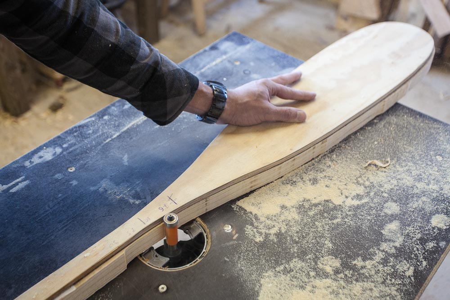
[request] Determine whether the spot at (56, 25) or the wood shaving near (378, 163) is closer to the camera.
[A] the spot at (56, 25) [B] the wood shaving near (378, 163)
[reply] A
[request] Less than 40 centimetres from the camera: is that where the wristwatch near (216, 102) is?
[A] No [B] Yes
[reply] A
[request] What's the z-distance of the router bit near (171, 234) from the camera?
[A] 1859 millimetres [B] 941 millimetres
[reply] B
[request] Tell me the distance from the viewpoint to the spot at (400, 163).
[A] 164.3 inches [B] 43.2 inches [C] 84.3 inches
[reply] B
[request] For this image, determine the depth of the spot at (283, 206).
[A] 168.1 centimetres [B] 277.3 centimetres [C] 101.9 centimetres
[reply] C
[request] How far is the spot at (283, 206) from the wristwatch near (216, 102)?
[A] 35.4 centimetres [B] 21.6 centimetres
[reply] B
